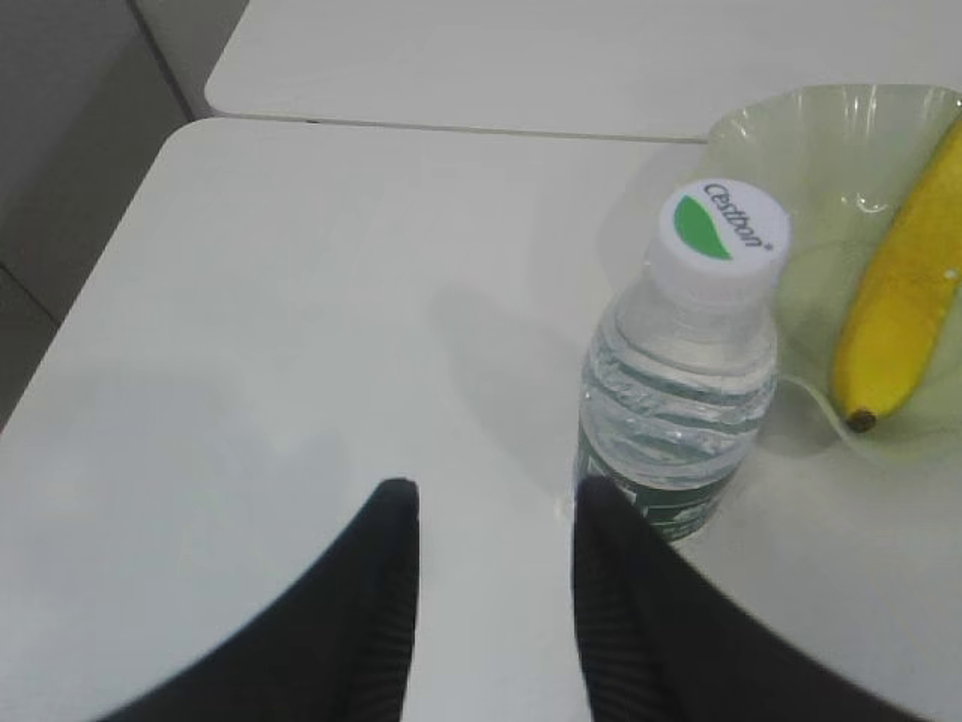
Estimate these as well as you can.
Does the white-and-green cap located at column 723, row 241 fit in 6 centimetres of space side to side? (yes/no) Yes.
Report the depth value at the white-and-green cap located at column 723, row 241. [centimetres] Approximately 17.2 centimetres.
